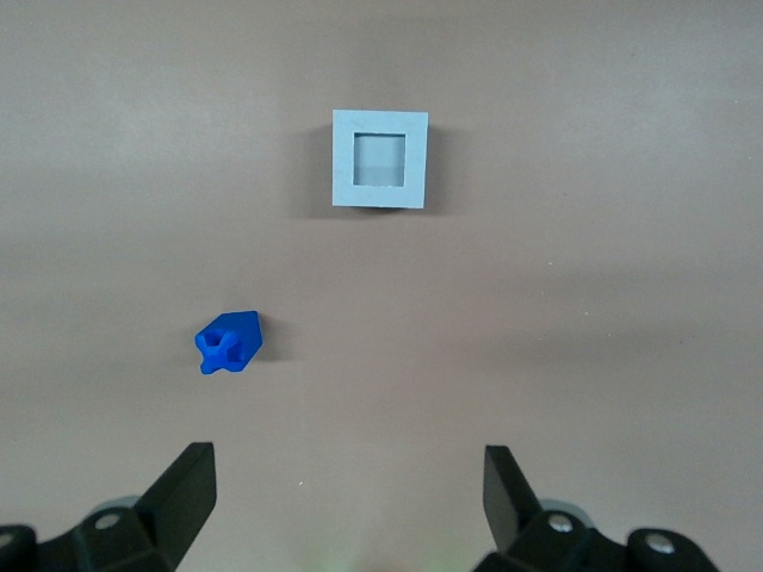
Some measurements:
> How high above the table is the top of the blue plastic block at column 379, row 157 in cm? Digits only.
8.0
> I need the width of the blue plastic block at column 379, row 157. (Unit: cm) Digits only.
8.9
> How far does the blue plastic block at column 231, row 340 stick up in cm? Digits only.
9.0
